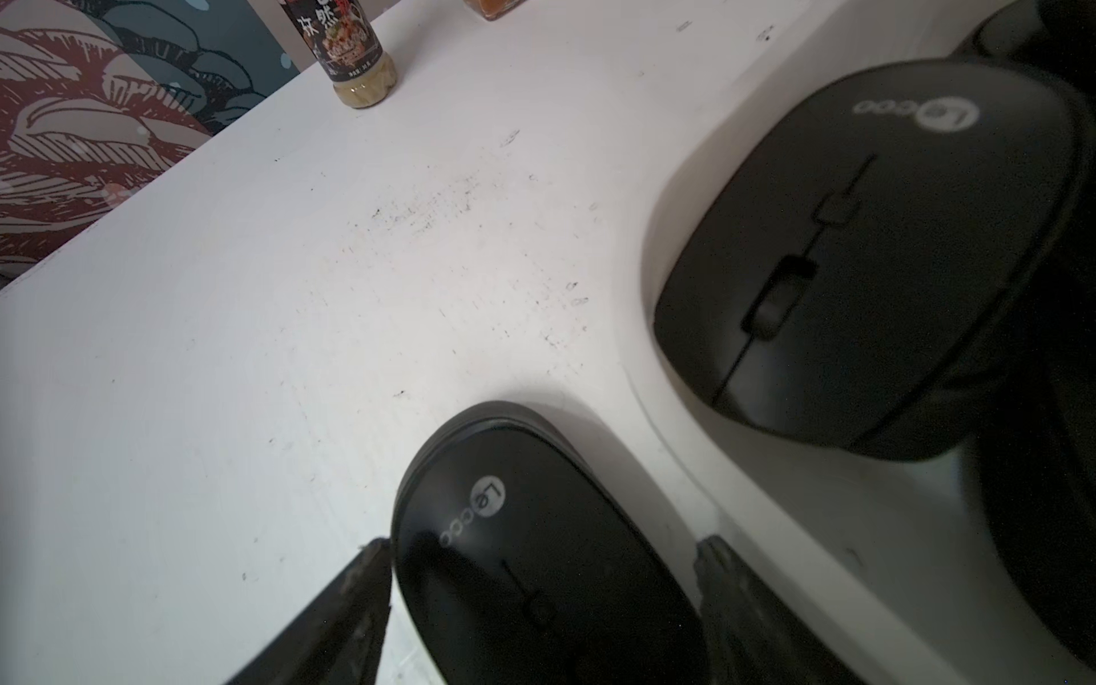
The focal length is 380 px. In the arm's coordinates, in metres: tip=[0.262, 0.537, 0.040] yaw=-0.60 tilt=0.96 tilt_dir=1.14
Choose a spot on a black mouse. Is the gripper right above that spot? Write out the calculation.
Black mouse: at (534, 564)
Spot straight below the gripper: (546, 557)
Offset right in the picture ≈ -0.002 m
Offset up in the picture ≈ -0.001 m
Picture right, in the arm's axes = (cos(yaw), sin(yaw)) = (cos(-0.60), sin(-0.60)) = (0.825, -0.565)
Picture up, in the arm's axes = (-sin(yaw), cos(yaw)) = (0.565, 0.825)
Move = offset right · picture right + offset up · picture up = -0.002 · (0.825, -0.565) + (-0.001) · (0.565, 0.825) = (-0.002, 0.000) m
Target = tip + move = (0.262, 0.537) + (-0.002, 0.000) = (0.260, 0.537) m
Length of the move = √((-0.002)² + 0.000²) = 0.002 m
Lined up (within 0.02 m)? 0.002 < 0.02, so yes
